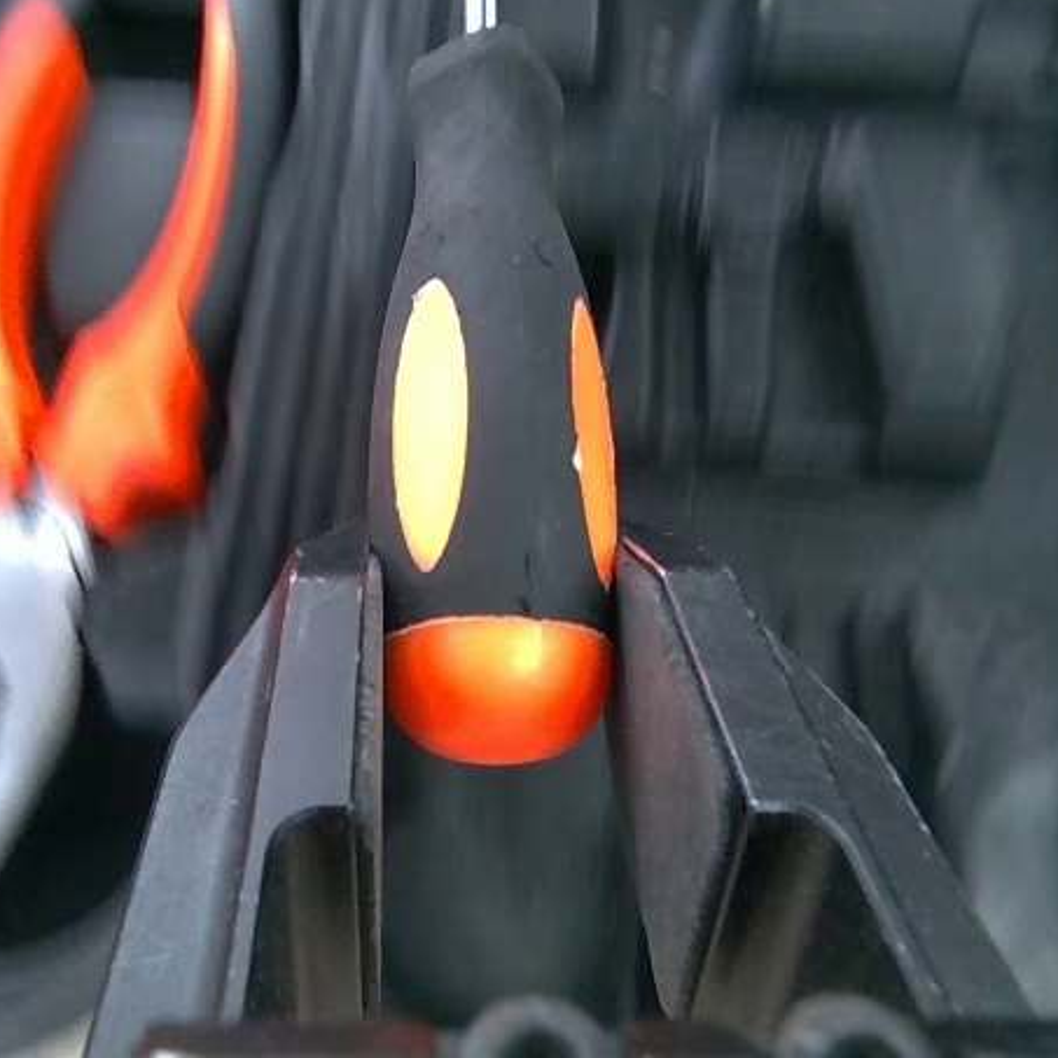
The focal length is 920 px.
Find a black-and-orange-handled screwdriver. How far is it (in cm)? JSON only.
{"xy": [491, 451], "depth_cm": 8.5}
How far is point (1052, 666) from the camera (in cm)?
12.0
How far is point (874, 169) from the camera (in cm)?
13.4
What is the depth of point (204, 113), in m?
0.141
